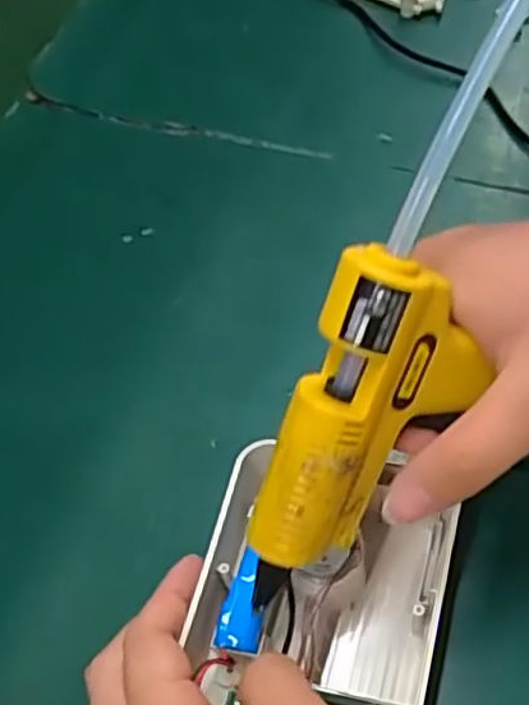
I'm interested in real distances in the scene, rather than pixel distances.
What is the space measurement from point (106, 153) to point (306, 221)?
0.143m

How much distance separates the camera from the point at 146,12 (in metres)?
0.604

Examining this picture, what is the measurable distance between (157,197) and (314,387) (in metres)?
0.268

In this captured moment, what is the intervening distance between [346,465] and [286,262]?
22.5cm

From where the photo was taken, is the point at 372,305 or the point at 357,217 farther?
the point at 357,217

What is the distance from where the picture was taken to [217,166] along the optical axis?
51.7 cm

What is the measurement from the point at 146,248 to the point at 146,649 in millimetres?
265

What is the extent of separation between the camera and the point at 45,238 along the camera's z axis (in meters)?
0.504

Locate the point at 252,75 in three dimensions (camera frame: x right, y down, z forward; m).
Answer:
(-0.005, -0.177, 0.566)

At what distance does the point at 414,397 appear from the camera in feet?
0.909

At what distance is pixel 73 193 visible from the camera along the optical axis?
526 millimetres

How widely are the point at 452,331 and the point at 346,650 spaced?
0.180 m

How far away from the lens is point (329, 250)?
1.547 ft

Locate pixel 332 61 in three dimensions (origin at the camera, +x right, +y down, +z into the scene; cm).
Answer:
(4.9, -19.0, 57.3)

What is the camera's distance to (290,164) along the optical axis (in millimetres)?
517

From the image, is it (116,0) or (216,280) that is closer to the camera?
(216,280)

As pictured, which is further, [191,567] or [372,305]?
[191,567]

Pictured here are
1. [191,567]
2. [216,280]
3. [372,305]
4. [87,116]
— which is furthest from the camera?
[87,116]

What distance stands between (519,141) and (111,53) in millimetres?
275

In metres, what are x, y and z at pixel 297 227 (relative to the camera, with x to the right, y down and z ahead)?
(0.021, -0.070, 0.487)

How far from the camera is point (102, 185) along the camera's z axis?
52.7 centimetres

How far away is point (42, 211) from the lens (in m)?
0.518

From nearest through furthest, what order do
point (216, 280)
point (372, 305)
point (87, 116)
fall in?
1. point (372, 305)
2. point (216, 280)
3. point (87, 116)
